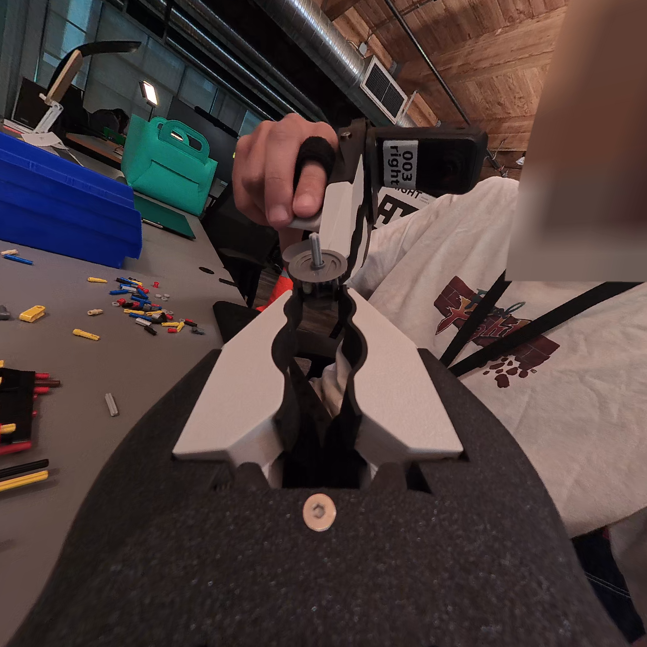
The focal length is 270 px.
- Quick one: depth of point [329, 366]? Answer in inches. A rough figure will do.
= 19
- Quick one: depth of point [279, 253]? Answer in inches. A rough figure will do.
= 174
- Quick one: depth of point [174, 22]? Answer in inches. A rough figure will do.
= 171
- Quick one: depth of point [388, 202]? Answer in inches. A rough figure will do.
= 31
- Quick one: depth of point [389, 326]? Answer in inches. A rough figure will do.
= 4
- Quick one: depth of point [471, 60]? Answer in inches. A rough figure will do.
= 115
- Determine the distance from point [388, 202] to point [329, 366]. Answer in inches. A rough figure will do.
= 22
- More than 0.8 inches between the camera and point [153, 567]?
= Yep
